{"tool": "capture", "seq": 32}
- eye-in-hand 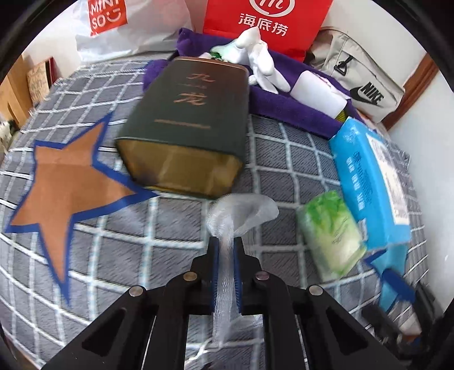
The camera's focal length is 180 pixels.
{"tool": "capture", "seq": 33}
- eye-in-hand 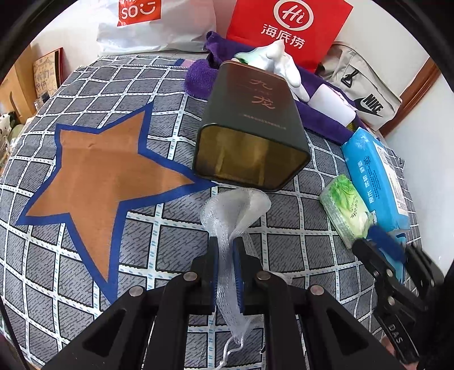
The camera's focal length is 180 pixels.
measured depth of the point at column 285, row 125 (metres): 0.11
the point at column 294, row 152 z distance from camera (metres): 0.11
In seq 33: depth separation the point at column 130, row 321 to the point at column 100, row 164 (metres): 0.08
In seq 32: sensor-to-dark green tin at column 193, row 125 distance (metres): 0.09
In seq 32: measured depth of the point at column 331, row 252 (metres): 0.12
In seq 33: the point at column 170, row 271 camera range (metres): 0.11
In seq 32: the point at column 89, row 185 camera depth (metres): 0.12
